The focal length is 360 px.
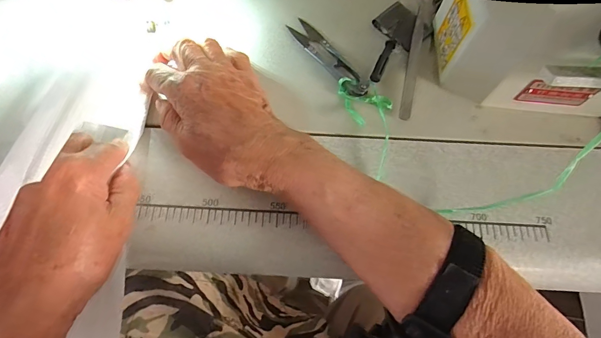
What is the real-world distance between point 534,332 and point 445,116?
0.170 metres

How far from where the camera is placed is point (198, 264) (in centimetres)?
26.6

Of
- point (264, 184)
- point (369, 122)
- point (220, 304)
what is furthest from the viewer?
point (220, 304)

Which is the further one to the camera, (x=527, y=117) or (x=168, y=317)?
(x=168, y=317)

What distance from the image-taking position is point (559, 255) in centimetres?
26.9

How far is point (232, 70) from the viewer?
10.76 inches

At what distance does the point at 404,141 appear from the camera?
0.297 metres

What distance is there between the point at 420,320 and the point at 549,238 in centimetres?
13.2

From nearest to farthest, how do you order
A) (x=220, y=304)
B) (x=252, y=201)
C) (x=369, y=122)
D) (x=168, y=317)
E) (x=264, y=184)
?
(x=264, y=184)
(x=252, y=201)
(x=369, y=122)
(x=168, y=317)
(x=220, y=304)

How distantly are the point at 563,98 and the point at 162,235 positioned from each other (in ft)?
1.079

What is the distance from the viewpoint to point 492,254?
226mm

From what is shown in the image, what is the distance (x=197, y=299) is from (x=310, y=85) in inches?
11.86

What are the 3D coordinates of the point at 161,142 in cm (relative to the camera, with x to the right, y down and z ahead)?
(-11.0, -2.1, 28.5)

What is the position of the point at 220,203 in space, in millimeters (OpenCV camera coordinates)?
(-60, 26, 268)

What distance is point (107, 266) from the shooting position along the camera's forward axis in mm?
209

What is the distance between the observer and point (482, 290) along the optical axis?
20.9 centimetres

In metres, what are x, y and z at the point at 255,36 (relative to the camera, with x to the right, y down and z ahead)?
(-0.041, -0.120, 0.330)

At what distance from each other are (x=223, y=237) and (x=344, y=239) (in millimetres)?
91

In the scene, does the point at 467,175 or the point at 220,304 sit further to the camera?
the point at 220,304

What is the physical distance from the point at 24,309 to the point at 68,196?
2.39 inches

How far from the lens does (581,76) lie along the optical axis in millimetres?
237

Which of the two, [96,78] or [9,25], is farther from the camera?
[96,78]

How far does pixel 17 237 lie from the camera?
18.8 cm
